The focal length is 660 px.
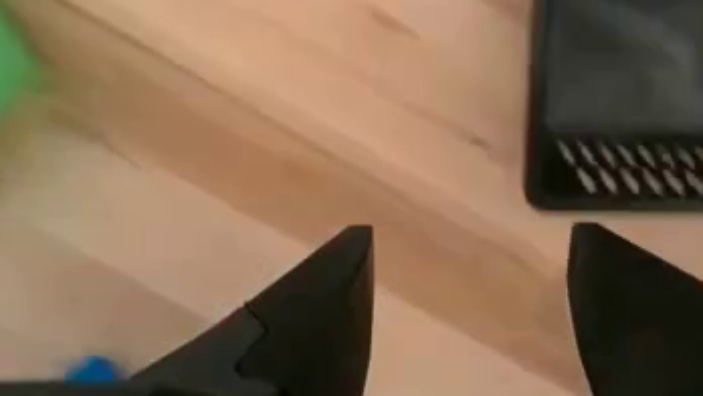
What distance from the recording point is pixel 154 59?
23.1 cm

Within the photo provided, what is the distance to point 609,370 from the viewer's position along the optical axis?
0.089 meters

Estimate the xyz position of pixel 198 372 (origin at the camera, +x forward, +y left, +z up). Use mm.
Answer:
(62, 13, -15)

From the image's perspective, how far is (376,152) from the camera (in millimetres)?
237

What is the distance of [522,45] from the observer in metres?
0.224

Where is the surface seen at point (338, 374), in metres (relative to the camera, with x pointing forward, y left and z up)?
(0.078, 0.001, -0.020)

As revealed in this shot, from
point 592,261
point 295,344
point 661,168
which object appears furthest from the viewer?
point 661,168

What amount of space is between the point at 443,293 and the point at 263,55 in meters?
0.111

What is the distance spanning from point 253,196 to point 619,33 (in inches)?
5.69

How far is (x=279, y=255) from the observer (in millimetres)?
249

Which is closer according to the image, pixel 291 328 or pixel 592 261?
pixel 291 328

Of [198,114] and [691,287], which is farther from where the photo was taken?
[198,114]

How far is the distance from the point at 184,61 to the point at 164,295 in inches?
3.47

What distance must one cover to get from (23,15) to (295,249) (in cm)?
12.5

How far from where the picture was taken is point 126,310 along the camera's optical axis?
257mm

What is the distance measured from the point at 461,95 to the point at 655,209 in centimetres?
8.0

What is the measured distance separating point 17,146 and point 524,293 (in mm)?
193

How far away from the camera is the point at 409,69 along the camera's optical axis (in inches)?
9.00

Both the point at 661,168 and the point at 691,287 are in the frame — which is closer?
the point at 691,287

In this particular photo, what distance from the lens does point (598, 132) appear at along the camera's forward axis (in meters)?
0.231

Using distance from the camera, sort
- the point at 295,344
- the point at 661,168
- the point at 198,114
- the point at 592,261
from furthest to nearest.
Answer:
the point at 198,114 → the point at 661,168 → the point at 592,261 → the point at 295,344

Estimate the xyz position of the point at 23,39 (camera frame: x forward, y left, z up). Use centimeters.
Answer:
(23.1, 11.3, 5.5)

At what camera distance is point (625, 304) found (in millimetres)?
83
